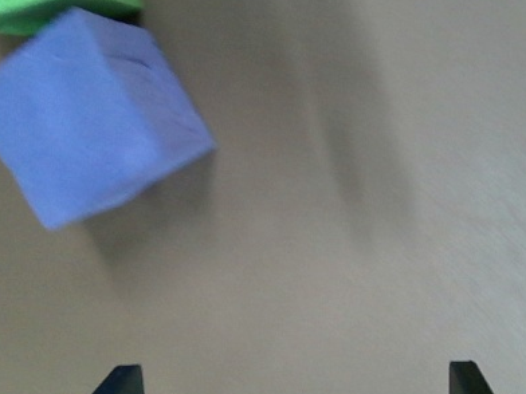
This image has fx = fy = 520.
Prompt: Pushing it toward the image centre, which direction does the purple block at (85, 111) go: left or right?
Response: right

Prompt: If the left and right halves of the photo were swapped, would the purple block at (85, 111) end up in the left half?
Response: no

